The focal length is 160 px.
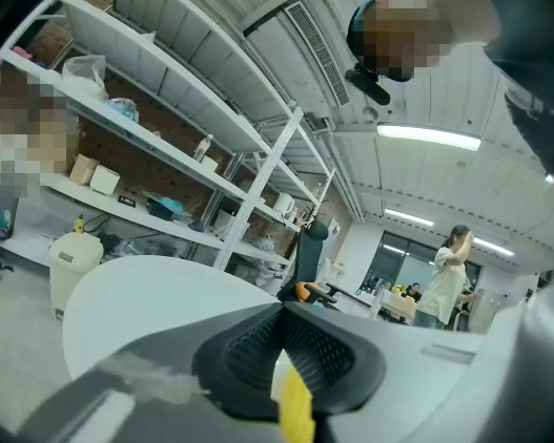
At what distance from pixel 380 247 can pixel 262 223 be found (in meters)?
4.13

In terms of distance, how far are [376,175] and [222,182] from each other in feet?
10.16

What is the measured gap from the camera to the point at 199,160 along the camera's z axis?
92.5 cm

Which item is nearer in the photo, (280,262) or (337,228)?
(280,262)

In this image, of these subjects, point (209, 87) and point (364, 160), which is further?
point (364, 160)

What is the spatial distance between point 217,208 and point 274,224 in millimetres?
996

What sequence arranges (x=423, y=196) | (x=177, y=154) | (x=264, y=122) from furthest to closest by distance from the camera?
(x=423, y=196)
(x=264, y=122)
(x=177, y=154)

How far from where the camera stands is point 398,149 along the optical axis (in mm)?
1972

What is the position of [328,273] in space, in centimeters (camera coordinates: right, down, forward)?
(96.8, 98.0, 283.1)

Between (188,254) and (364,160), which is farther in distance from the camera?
(364,160)

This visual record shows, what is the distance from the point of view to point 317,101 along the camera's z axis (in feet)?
5.33

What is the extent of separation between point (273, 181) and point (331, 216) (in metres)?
2.35

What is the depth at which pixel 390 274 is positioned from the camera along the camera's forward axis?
4.00 meters

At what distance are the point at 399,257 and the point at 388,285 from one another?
895mm

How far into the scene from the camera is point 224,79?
1069mm

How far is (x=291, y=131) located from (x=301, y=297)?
54.40 inches

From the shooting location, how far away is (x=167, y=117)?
106.5cm

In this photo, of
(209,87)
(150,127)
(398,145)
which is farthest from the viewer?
(398,145)

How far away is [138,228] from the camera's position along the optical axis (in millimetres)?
1031

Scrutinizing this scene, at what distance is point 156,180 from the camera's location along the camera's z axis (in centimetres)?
116.9

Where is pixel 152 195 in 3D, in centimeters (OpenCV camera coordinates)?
(-78.9, -16.5, 85.2)

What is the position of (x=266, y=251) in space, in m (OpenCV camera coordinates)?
(-0.110, 0.317, 1.651)

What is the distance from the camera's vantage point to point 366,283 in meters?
4.23
